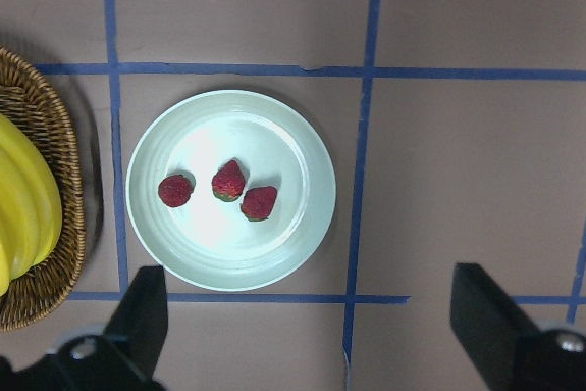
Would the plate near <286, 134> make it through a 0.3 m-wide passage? yes
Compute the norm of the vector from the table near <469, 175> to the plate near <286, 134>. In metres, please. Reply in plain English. The 3D distance between the table near <469, 175> and the plate near <286, 134> comes to 0.186 m.
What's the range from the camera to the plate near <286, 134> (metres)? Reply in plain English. Relative to the camera, the plate near <286, 134> sits at a depth of 0.446 m.
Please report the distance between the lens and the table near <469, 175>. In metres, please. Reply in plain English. The z-distance from the camera to the table near <469, 175> is 0.470 m.
